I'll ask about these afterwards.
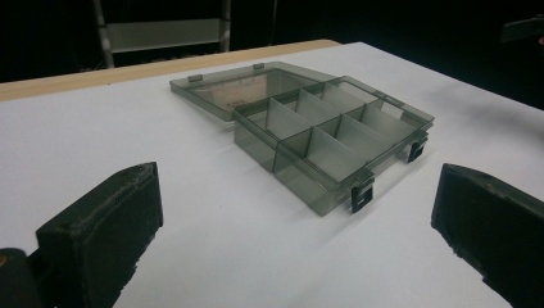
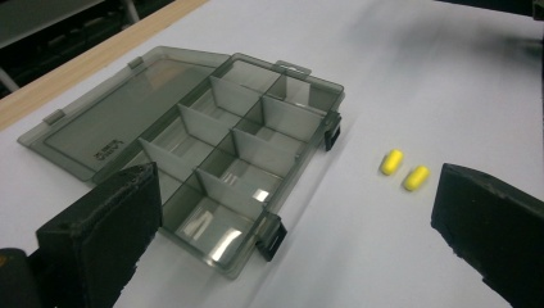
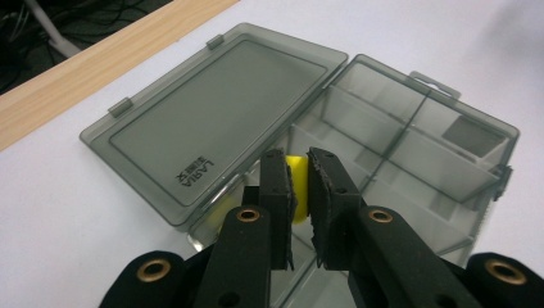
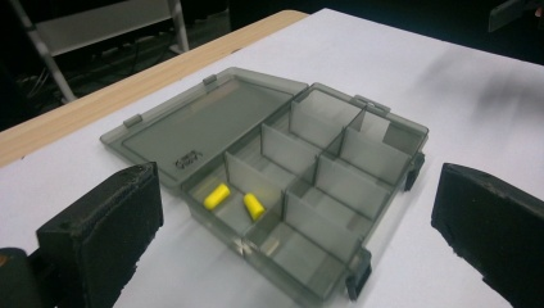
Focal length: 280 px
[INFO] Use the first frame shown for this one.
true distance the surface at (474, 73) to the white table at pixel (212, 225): 710 mm
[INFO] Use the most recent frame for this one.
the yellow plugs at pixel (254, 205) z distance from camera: 232 mm
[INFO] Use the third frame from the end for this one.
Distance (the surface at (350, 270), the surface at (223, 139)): 141 mm
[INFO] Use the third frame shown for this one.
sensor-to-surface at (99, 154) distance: 219 mm
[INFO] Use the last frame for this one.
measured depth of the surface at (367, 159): 264 mm
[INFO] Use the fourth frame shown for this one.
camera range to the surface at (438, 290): 198 mm
